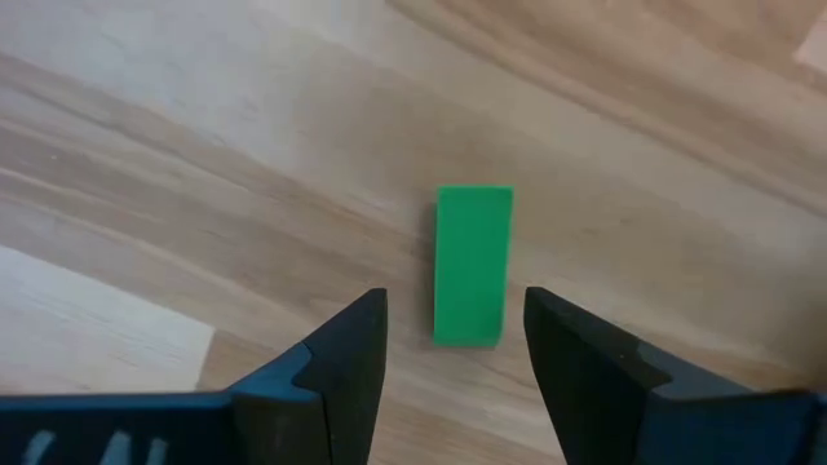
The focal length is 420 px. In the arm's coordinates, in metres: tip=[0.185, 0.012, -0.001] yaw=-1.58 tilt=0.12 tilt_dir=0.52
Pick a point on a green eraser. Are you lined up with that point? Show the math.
Green eraser: at (474, 206)
Spot straight below the gripper: (462, 304)
Offset right in the picture ≈ 0.003 m
Offset up in the picture ≈ 0.026 m
Picture right, in the arm's axes = (cos(yaw), sin(yaw)) = (cos(-1.58), sin(-1.58)) = (-0.009, -1.000)
Picture up, in the arm's axes = (-sin(yaw), cos(yaw)) = (1.000, -0.009)
Move = offset right × picture right + offset up × picture up = 0.003 × (-0.009, -1.000) + 0.026 × (1.000, -0.009) = (0.026, -0.003) m
Target = tip + move = (0.185, 0.012) + (0.026, -0.003) = (0.211, 0.009) m
Length of the move = √(0.026² + (-0.003)²) = 0.026 m
Lined up (within 0.02 m)? 0.026 ≥ 0.02, so no
